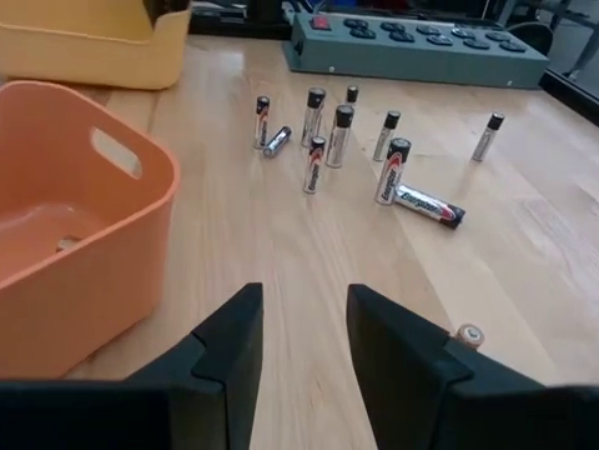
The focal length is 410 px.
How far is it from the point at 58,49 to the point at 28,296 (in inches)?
12.55

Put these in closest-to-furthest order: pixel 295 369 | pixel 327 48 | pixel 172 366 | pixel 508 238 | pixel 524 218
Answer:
pixel 172 366
pixel 295 369
pixel 508 238
pixel 524 218
pixel 327 48

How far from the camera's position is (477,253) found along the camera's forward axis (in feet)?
0.932

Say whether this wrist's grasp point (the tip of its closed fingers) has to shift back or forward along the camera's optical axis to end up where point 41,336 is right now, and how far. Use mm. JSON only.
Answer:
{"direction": "forward", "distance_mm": 29}

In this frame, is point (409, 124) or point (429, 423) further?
point (409, 124)

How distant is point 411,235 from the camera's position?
288 millimetres

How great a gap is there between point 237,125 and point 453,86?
0.306m

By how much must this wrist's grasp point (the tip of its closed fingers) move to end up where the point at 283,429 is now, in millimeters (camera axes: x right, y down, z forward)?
(-9, 69, 65)

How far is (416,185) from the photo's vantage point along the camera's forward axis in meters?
0.339

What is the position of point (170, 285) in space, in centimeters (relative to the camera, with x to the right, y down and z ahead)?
(-7.3, 3.4, 22.3)

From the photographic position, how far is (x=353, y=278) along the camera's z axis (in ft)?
0.817

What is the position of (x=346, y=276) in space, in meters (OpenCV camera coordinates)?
(0.028, 0.031, 0.249)

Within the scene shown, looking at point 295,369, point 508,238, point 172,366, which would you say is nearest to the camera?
point 172,366

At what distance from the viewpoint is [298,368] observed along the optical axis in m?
0.197

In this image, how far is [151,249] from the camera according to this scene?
16.4 centimetres

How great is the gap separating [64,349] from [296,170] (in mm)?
219

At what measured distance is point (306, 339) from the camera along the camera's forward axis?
210mm

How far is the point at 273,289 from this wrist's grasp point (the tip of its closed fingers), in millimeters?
126

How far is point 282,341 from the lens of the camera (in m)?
0.207

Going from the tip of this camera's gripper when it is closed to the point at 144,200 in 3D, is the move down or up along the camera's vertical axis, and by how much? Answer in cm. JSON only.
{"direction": "up", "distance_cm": 3.2}

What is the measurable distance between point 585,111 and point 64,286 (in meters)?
0.580

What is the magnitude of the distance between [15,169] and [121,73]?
0.629 feet

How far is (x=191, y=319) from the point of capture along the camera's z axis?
20.8cm

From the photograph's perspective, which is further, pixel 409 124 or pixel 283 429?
pixel 409 124

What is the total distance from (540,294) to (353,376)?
142mm

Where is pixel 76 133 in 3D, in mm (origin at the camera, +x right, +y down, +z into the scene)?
(-125, -52, 219)

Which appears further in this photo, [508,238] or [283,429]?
[508,238]
